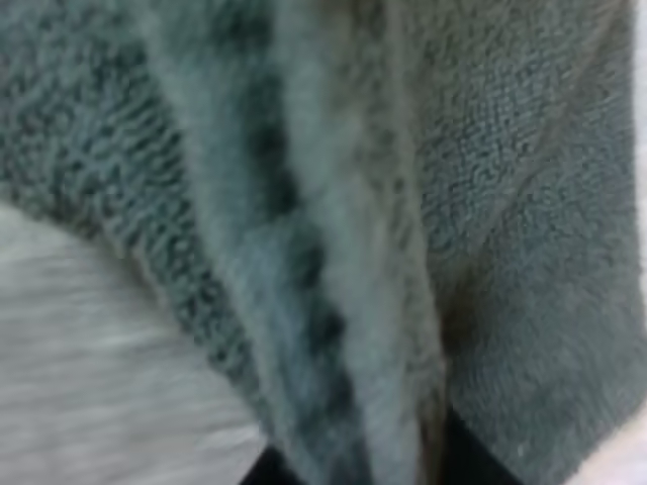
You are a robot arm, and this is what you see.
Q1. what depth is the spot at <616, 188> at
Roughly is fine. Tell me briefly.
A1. Its depth is about 131 mm.

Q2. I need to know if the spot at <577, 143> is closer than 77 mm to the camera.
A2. No.

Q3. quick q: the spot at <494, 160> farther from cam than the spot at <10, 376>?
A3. Yes.

